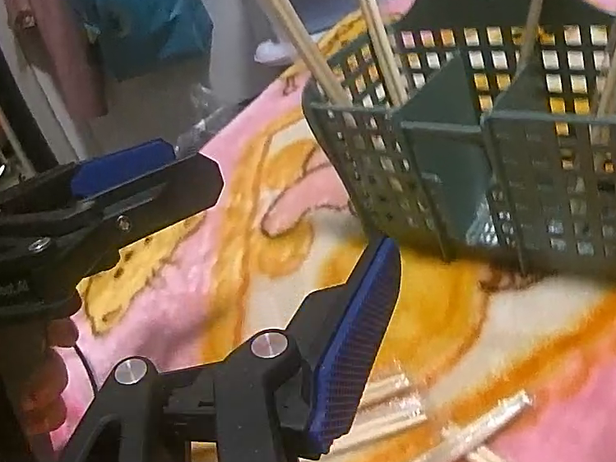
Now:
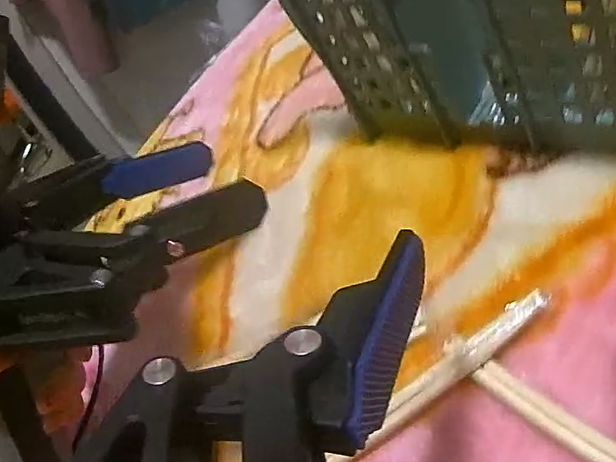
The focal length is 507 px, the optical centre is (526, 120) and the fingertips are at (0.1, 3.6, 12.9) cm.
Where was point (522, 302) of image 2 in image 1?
[511, 399]
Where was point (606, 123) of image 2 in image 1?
[587, 253]
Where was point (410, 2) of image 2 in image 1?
[427, 139]
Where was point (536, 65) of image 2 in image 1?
[531, 203]
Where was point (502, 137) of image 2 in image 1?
[494, 256]
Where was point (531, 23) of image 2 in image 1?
[531, 170]
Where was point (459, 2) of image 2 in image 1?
[468, 142]
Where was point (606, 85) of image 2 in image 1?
[589, 221]
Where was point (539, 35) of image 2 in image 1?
[537, 180]
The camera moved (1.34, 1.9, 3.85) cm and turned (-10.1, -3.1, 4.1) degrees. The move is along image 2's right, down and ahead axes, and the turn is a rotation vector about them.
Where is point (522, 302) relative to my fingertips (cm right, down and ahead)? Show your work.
Same point in image 1: (511, 399)
Lens distortion: large, but it has little effect on this depth
Without the rotation = (511, 399) rotated by (10.1, 3.1, -4.1) degrees = (554, 291)
Disparity in x = 554 - 522 = 32 px
Pixels from centre = 554 - 526 = 28 px
Depth = (focal length * move right - pixels from centre * move ahead) / disparity = (507 * 1.34 - 28 * 3.85) / 32 = (679.38 - 107.8) / 32 = 571.58 / 32 = 17.9 cm
Right of the camera: about -0.2 cm
Down from the camera: about 6.7 cm
From the fingertips = (right, down, depth) - fingertips = (-0.2, 6.7, 17.9) - (0.1, 3.6, 12.9) = (-0.3, 3.1, 5.0) cm
Between the fingers? no
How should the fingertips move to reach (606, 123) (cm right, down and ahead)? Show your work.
Same point in image 1: (587, 253)
Lens distortion: too large to triangulate
Depth by eye: about 21.7 cm
Right of the camera = (x - centre x) * depth / focal length = (606 - 526) * 21.7 / 507 = 3.4 cm
Down from the camera = (y - centre y) * depth / focal length = (123 - 120) * 21.7 / 507 = 0.1 cm
From the fingertips = (right, down, depth) - fingertips = (3.4, 0.1, 21.7) - (0.1, 3.6, 12.9) = (3.3, -3.5, 8.8) cm
Between the fingers? no
